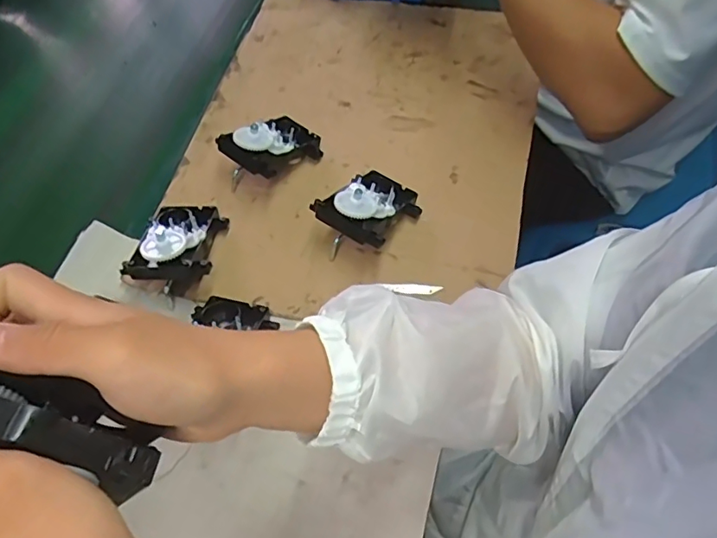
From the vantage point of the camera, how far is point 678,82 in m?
0.504

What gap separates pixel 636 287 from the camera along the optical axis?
0.980 ft

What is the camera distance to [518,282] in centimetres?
37.9

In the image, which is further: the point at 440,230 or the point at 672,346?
the point at 440,230

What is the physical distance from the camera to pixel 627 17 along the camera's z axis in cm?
48.6

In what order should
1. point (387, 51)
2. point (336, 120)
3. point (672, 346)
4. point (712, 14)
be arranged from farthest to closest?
point (387, 51) > point (336, 120) > point (712, 14) > point (672, 346)

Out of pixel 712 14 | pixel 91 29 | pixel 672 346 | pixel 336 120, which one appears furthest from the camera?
pixel 91 29

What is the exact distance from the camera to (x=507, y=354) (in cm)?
33.7

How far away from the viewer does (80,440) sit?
23.2 cm

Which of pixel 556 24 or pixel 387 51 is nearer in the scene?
pixel 556 24

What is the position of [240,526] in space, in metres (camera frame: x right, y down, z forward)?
(-0.092, 0.201, 0.414)

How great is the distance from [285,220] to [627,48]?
36.7 cm

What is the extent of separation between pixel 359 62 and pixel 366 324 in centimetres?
50.8

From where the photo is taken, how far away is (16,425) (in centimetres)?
21.8

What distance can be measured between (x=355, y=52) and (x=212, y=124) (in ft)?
0.725

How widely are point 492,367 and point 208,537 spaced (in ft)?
0.842

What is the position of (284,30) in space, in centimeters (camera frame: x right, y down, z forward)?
(-10.5, -33.9, 75.5)

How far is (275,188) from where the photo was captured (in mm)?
594

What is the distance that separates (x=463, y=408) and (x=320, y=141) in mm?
389

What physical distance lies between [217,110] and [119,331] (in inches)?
19.72

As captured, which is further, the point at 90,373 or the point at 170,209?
the point at 170,209

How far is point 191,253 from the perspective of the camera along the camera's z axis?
0.518 m

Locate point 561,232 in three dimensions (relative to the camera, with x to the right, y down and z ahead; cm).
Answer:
(34.9, -6.3, 91.3)
